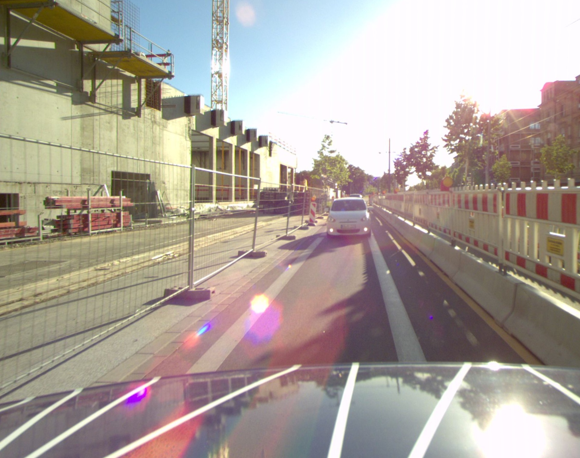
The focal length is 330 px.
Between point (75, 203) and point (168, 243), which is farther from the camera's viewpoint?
point (75, 203)

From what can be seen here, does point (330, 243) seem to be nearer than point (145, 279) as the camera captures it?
No

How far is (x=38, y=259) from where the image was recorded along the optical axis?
9101 mm

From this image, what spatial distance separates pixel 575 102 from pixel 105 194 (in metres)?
53.6

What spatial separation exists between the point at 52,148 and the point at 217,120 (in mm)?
12407

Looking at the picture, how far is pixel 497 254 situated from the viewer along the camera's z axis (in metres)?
3.73

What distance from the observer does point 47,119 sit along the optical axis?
45.8 feet

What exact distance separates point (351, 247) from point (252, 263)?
331cm

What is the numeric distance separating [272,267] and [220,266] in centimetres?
123

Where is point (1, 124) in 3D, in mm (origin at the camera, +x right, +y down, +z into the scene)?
(-9042, -3475, 12625)

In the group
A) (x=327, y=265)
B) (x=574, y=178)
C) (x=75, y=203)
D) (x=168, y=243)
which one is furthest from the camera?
(x=574, y=178)

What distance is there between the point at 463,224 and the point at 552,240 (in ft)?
8.10

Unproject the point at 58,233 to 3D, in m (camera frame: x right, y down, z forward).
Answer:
(-7.17, 0.05, 12.52)

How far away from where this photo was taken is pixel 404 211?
12236mm

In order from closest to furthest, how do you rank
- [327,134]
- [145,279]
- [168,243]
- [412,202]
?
1. [145,279]
2. [412,202]
3. [168,243]
4. [327,134]

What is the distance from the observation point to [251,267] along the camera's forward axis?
8.29 m

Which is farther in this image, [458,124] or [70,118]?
[70,118]

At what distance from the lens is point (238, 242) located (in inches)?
487

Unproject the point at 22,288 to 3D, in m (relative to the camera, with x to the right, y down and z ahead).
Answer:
(-4.10, 0.89, 6.40)

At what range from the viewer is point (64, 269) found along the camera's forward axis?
25.6 ft

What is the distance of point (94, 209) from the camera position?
13.3 m

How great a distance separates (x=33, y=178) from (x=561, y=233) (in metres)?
15.9

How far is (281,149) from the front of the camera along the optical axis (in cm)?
4296
